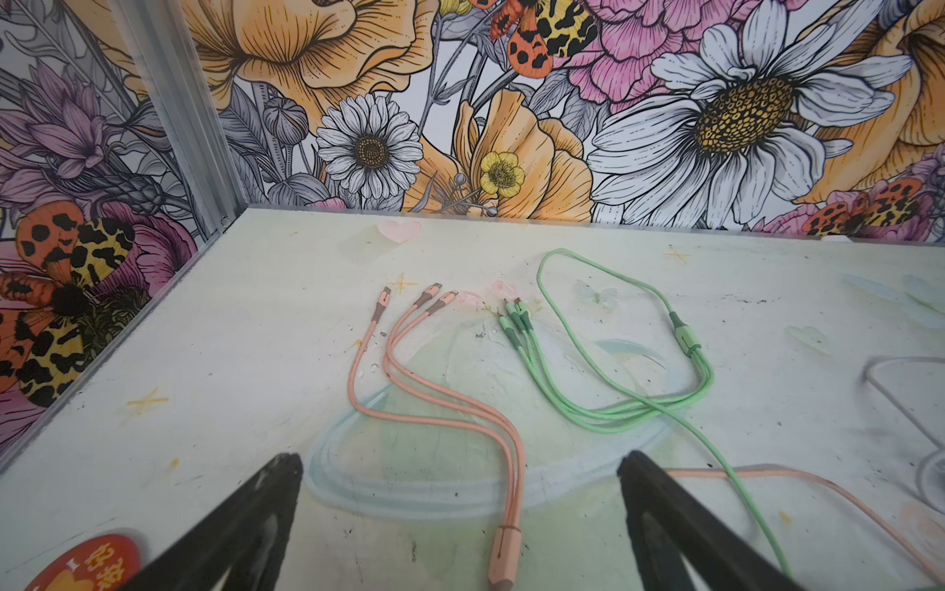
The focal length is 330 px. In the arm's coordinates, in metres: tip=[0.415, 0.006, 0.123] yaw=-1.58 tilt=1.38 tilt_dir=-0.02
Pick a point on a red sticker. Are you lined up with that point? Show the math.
Red sticker: at (86, 563)
Going straight down, the gripper lands at: (444, 588)
Offset right in the picture: about -0.167 m
Offset up in the picture: about 0.006 m
Picture right, in the arm's axes = (cos(yaw), sin(yaw)) = (cos(-1.58), sin(-1.58)) = (-0.009, -1.000)
Picture up, in the arm's axes = (-sin(yaw), cos(yaw)) = (1.000, -0.009)
Move = offset right * picture right + offset up * picture up = -0.167 * (-0.009, -1.000) + 0.006 * (1.000, -0.009) = (0.008, 0.167) m
New position = tip + move = (0.415, 0.006) + (0.008, 0.167) = (0.423, 0.173) m
Distance to move = sqrt(0.008^2 + 0.167^2) = 0.167 m
Lined up (within 0.02 m)? 0.167 >= 0.02, so no
